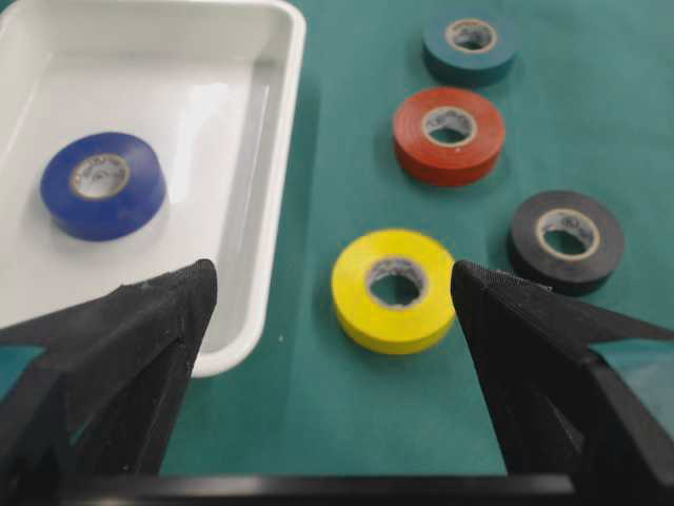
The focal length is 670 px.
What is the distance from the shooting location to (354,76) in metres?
0.511

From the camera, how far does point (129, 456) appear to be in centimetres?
12.4

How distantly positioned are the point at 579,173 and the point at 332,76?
19.4 cm

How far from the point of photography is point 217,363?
13.50 inches

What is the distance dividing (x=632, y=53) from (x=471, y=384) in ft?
1.026

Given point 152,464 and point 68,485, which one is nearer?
point 68,485

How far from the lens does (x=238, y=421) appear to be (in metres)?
0.367

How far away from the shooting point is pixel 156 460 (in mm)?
128

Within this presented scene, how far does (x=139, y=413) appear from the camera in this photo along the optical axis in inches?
5.15

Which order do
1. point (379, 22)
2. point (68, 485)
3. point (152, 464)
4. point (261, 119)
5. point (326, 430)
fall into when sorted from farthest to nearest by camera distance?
point (379, 22) → point (261, 119) → point (326, 430) → point (152, 464) → point (68, 485)

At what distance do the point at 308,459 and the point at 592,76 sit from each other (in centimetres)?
35.5

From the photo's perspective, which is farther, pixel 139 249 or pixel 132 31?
pixel 132 31

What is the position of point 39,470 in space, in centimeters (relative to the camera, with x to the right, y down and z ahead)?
(-3.7, 2.9, 8.7)

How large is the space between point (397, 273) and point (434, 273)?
26mm

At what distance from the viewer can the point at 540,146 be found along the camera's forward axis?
0.471 meters

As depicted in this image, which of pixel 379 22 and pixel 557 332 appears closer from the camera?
pixel 557 332

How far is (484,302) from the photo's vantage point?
0.461ft

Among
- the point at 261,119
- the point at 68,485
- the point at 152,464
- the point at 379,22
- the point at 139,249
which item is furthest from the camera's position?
the point at 379,22

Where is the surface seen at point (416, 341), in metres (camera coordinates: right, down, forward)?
(0.049, 0.052, 0.372)

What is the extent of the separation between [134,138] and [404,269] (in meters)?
0.201

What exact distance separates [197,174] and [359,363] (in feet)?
0.578

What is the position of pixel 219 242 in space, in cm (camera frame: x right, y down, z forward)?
(-6.9, -0.3, 42.9)

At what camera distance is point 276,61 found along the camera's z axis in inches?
20.08
